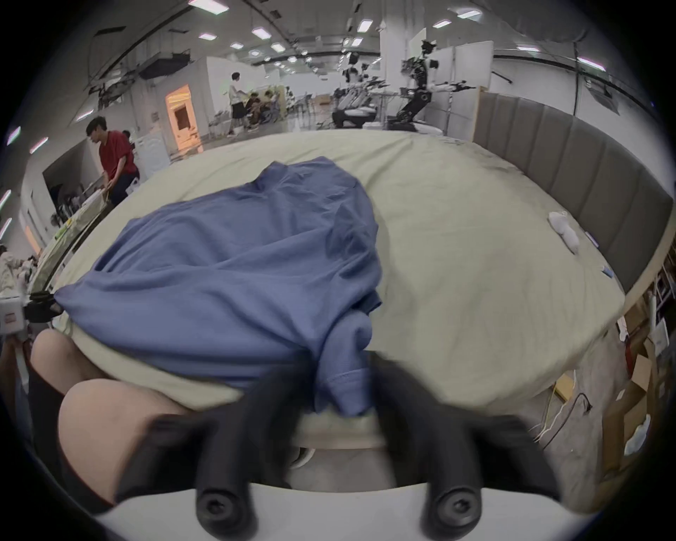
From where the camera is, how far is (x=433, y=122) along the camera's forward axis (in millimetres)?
2780

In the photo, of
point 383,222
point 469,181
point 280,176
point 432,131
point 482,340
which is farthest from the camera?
point 432,131

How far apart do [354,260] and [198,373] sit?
0.159m

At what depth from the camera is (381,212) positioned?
288mm

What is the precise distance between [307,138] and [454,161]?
0.571m

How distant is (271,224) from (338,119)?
4061 millimetres

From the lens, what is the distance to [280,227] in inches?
8.81

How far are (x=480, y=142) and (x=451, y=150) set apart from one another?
1.427 ft

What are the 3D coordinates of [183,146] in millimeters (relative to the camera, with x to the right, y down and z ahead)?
(-5617, -4541, 4910)

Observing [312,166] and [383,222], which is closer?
[383,222]

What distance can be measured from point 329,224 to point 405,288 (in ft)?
0.346

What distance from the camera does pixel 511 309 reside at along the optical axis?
0.553 feet

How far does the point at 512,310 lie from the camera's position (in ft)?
0.553

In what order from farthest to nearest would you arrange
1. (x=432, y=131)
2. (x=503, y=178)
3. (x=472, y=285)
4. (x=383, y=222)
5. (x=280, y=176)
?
(x=432, y=131) → (x=503, y=178) → (x=280, y=176) → (x=383, y=222) → (x=472, y=285)

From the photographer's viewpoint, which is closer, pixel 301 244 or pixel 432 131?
pixel 301 244

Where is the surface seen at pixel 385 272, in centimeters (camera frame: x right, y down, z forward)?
(5.1, 0.2, 21.0)

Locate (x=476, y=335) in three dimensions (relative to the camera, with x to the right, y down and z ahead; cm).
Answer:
(13.2, 6.2, 15.5)

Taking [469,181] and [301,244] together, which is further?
[469,181]

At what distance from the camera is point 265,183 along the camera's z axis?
33.7 cm

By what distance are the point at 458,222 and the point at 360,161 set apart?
11.70 inches

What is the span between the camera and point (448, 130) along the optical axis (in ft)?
7.967

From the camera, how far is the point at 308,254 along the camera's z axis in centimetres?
18.9

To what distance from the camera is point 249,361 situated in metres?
0.122
